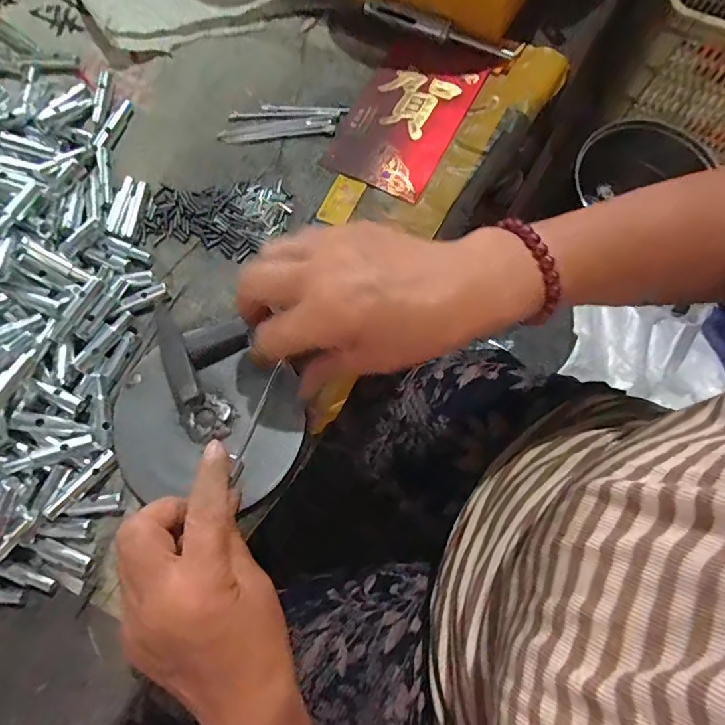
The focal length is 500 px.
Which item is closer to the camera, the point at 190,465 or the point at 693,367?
the point at 190,465

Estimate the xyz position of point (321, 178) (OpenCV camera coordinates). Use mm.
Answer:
(-33, -147, 397)

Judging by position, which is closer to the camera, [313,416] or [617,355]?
[313,416]

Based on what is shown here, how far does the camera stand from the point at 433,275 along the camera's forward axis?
0.268m

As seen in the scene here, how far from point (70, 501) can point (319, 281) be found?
21.7 cm

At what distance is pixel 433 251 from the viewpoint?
0.279m

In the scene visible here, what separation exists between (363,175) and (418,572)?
1.291 ft

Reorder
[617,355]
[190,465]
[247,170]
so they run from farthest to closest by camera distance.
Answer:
1. [617,355]
2. [247,170]
3. [190,465]

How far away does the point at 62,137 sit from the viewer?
406mm

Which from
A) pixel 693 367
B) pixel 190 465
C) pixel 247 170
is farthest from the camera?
pixel 693 367

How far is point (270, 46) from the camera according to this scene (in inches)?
17.51

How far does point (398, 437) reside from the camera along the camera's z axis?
1.687 feet

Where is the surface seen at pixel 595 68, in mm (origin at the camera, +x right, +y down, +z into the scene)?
(514, -649, 1094)

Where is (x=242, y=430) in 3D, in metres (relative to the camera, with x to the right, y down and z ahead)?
(-0.080, 0.045, 0.332)

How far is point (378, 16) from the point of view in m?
0.446

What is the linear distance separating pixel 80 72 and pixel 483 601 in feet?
1.839

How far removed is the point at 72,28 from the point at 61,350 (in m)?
0.315

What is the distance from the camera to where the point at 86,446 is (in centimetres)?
32.5

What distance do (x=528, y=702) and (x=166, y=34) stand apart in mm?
565

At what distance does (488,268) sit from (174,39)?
373mm

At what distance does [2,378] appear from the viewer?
305mm

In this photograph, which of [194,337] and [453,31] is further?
[453,31]

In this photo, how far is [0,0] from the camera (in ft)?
1.489
